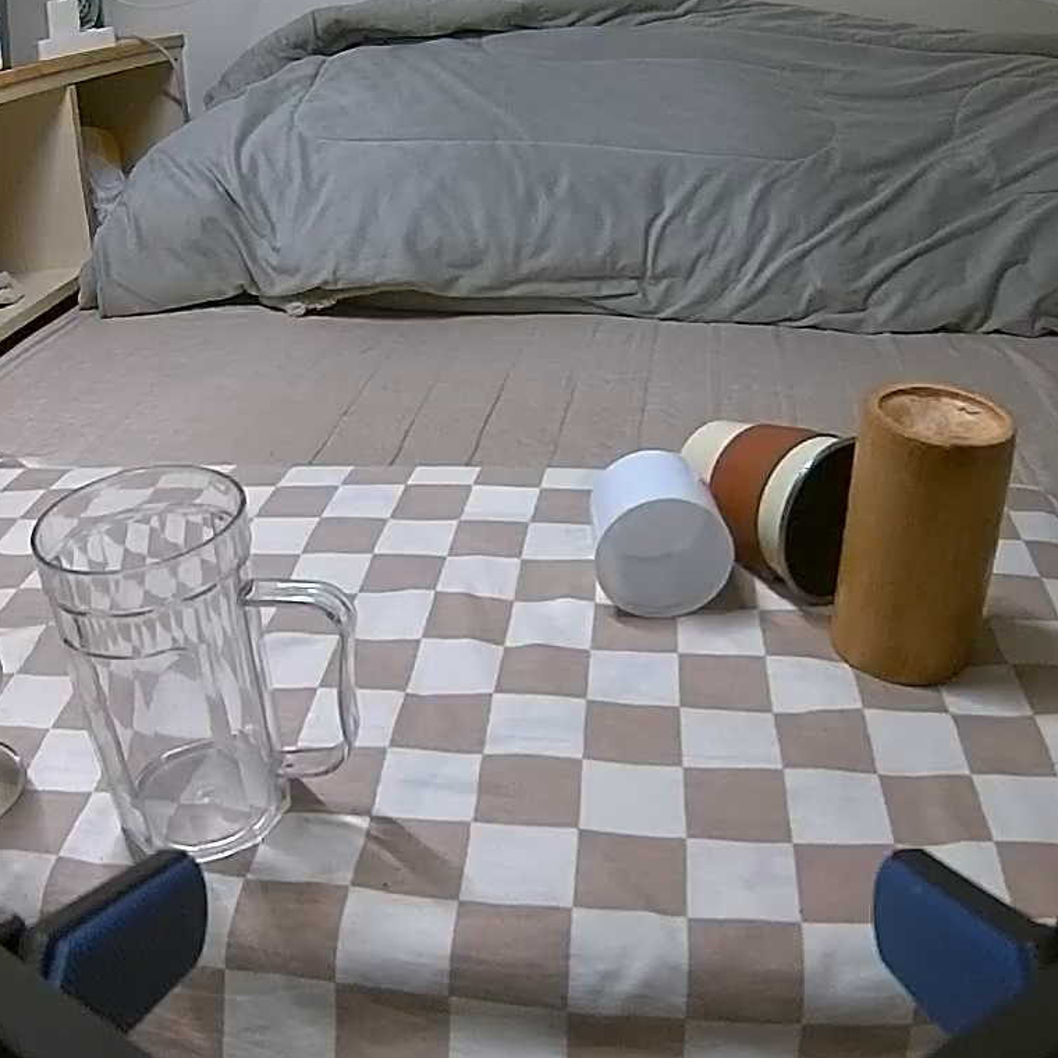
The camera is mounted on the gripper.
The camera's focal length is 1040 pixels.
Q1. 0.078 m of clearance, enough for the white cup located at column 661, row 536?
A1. yes

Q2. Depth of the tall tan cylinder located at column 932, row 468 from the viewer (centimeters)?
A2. Around 39.2 cm.

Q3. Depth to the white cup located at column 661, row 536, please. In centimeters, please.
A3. Estimated at 47.4 cm.

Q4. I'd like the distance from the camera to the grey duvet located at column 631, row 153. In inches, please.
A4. Around 43.1 in.

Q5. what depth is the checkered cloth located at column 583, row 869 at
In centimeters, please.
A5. It's about 36.2 cm away.

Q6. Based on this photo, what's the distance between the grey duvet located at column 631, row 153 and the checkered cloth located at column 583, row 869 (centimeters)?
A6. Around 95.3 cm.

